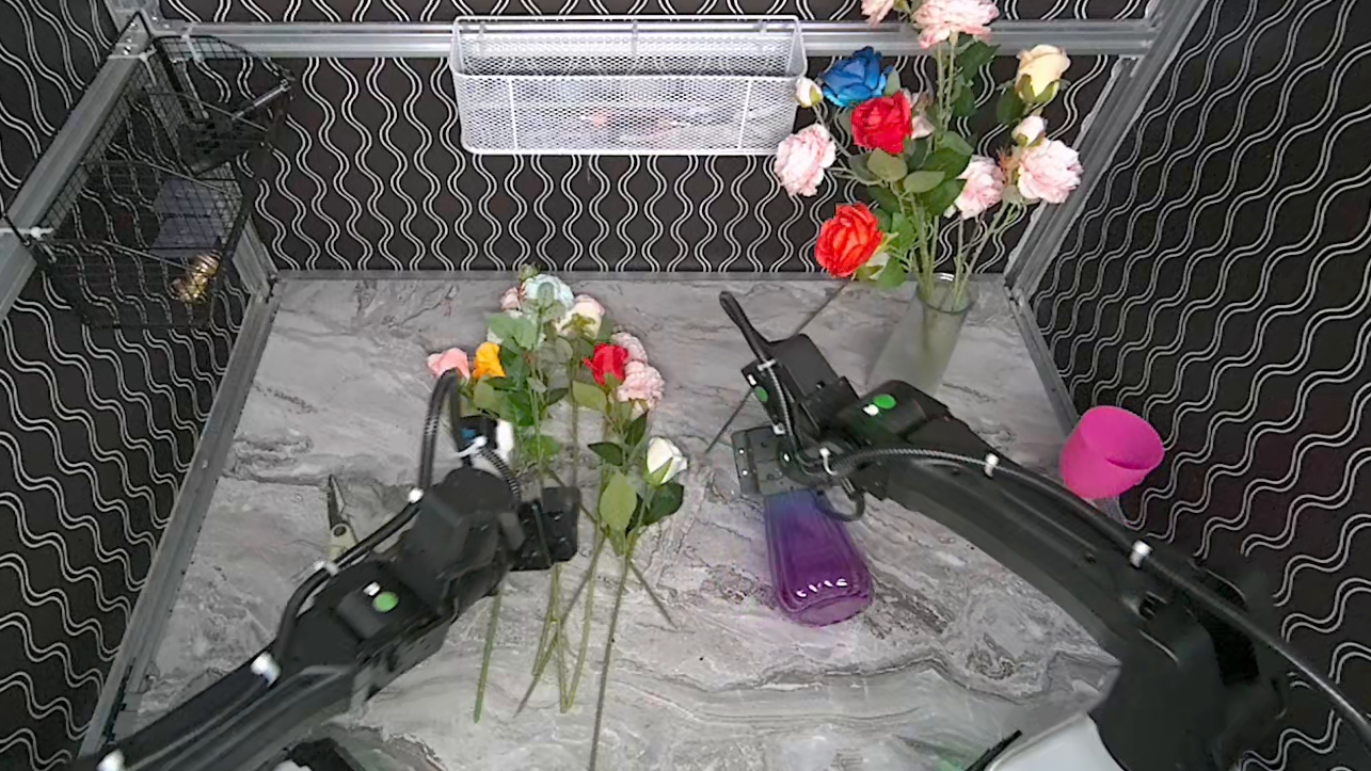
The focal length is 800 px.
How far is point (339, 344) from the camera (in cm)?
113.8
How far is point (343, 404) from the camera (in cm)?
107.6
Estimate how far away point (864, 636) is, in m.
0.882
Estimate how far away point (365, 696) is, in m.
0.552
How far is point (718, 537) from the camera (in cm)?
95.8
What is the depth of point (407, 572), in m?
0.614
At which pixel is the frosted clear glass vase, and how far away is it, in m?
(943, 300), 0.955 m
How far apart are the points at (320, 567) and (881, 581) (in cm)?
63.2
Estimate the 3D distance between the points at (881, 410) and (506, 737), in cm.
51.8
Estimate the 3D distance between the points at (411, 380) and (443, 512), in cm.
54.5
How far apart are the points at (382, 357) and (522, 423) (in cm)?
24.6
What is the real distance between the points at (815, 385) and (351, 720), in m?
0.588
